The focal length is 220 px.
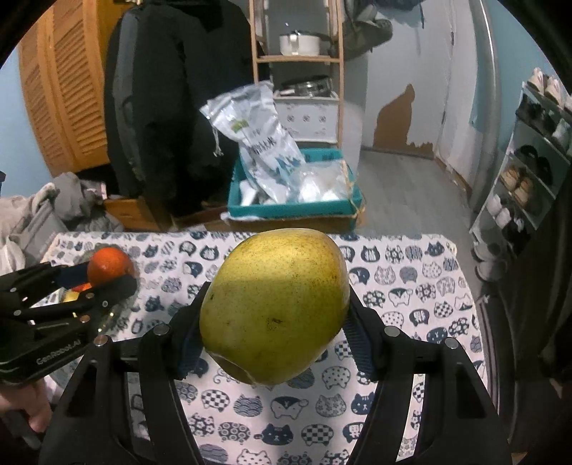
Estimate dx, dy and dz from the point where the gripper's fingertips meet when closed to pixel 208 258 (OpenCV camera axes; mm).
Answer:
(-132, 16, 280)

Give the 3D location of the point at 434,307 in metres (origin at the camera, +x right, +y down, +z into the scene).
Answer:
(0.274, 0.132, 0.295)

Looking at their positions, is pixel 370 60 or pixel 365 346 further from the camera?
pixel 370 60

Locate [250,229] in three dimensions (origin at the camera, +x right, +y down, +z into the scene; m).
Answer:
(-0.070, -0.005, 0.595)

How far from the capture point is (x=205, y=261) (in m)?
0.405

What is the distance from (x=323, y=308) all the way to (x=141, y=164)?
0.717 m

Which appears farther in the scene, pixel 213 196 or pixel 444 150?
pixel 444 150

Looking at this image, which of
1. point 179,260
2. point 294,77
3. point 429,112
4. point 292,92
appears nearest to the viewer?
point 179,260

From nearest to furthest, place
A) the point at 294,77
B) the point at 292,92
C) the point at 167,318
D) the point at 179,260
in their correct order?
the point at 167,318 < the point at 179,260 < the point at 292,92 < the point at 294,77

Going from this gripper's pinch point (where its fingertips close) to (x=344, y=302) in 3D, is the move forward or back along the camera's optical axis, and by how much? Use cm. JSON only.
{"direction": "back", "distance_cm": 4.7}

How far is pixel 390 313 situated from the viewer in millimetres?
318

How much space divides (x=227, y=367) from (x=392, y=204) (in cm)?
121.7

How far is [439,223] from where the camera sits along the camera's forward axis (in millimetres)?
951

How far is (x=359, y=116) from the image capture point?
36.41 inches

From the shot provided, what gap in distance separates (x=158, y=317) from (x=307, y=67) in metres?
1.031

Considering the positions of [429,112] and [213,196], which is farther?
[429,112]

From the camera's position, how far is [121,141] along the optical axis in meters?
0.544

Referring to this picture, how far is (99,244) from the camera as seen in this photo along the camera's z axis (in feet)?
1.486

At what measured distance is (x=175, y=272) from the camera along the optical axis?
373mm

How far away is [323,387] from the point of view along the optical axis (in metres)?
0.249

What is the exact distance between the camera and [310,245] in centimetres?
8.3

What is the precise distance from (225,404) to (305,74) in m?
1.103

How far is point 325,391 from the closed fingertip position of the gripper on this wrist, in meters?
0.228

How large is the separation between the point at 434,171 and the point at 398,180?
42.1cm

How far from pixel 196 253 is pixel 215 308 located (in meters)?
0.371

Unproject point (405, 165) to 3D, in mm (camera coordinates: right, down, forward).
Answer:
(943, -479, 1360)

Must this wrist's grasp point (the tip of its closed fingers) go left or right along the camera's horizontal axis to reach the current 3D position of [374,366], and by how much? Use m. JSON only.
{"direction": "right", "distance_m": 0.032}
